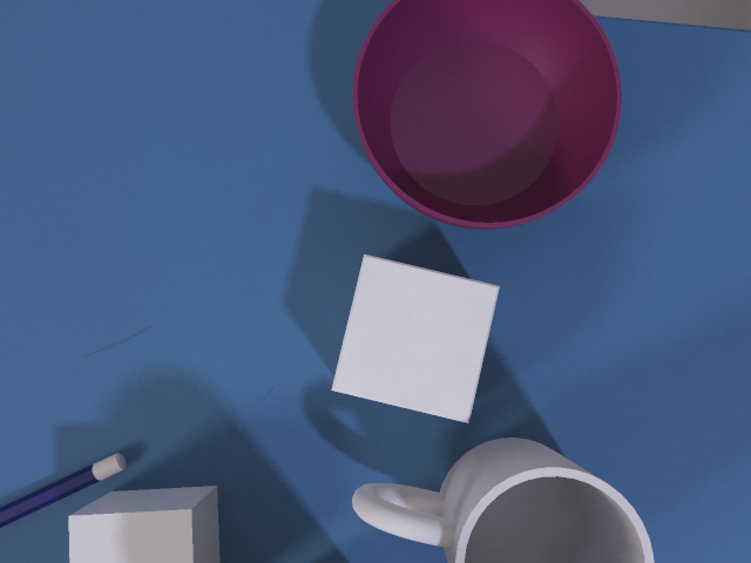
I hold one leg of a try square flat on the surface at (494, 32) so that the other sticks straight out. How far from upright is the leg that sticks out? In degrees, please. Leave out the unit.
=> 54
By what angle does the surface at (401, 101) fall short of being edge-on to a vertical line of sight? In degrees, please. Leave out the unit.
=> 90
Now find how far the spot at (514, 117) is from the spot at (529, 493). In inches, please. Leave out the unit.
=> 6.4
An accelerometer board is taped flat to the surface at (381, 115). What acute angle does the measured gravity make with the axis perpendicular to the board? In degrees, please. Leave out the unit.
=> 56
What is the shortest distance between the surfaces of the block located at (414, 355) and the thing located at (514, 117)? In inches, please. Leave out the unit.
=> 0.8
